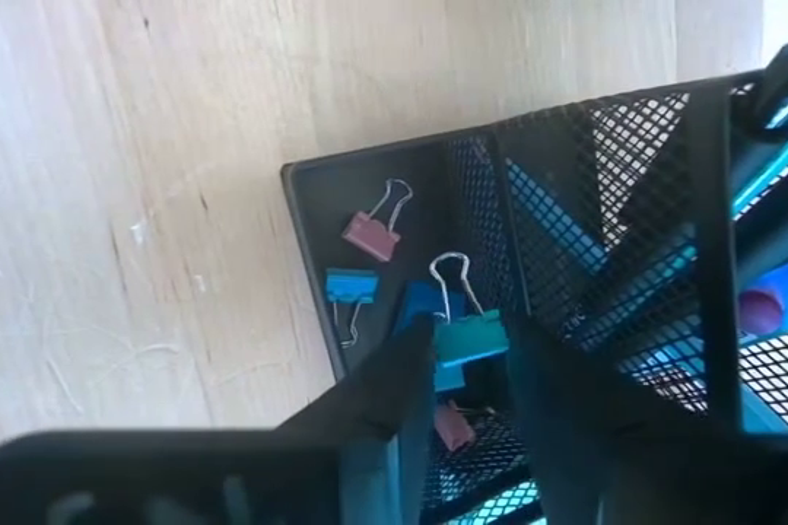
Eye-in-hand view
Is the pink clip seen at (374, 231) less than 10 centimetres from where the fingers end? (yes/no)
yes
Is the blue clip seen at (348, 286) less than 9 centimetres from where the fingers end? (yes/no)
yes
